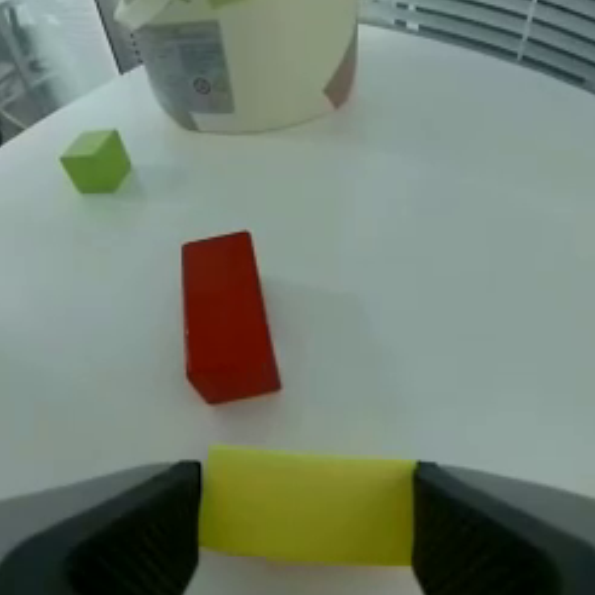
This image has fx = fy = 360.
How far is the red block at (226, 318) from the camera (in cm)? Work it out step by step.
Physical span ≈ 2.9 cm
Edges: (185, 326), (266, 311)
Apparent span = √((266 - 185)² + (326 - 311)²) = 82 px
Distance from the camera = focal length × physical span / apparent span = 360 × 2.9 / 82 = 12.7 cm
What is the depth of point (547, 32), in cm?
31.6
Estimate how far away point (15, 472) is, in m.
0.117
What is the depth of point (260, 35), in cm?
19.5
